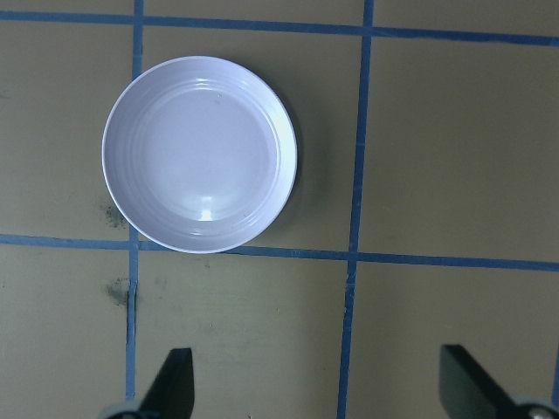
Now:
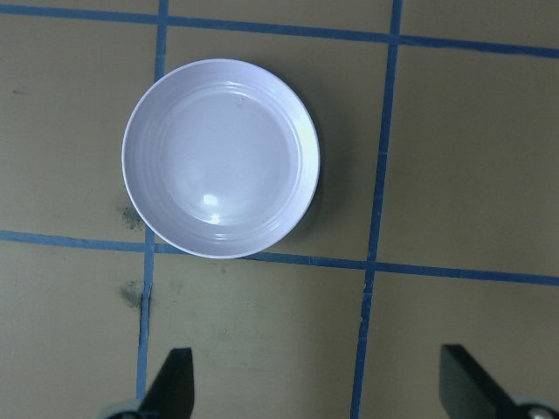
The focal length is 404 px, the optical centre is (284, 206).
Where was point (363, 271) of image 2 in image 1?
[345, 262]
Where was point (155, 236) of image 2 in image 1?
[139, 234]
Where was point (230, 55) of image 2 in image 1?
[206, 52]
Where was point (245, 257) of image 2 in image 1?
[228, 252]
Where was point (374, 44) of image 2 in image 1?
[348, 36]
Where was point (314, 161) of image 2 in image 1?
[291, 154]
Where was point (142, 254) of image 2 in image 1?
[127, 252]
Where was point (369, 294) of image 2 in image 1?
[351, 284]
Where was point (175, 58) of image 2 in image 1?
[152, 57]
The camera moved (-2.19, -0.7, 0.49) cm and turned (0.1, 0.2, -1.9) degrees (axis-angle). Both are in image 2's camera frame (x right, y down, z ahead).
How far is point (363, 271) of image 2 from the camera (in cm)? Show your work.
In image 1: (345, 262)
Lens distortion: small
With the camera's turn undone = (345, 262) rotated by (-0.1, -0.2, 1.9) degrees = (342, 265)
Shift in x = 342 - 363 = -21 px
Pixels from centre = 342 - 284 = 58 px
Depth = (focal length * move right - pixels from centre * move ahead) / shift = (404 * (-2.19) - 58 * 0.49) / (-21) = (-884.76 - 28.42) / (-21) = -913.18 / (-21) = 43.5 cm
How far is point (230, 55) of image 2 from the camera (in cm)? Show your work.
In image 1: (206, 52)
Lens distortion: small
With the camera's turn undone = (206, 52) rotated by (-0.1, -0.2, 1.9) degrees = (210, 50)
Shift in x = 210 - 230 = -20 px
Pixels from centre = 210 - 284 = -74 px
Depth = (focal length * move right - pixels from centre * move ahead) / shift = (404 * (-2.19) - (-74) * 0.49) / (-20) = (-884.76 - (-36.26)) / (-20) = -848.5 / (-20) = 42.4 cm
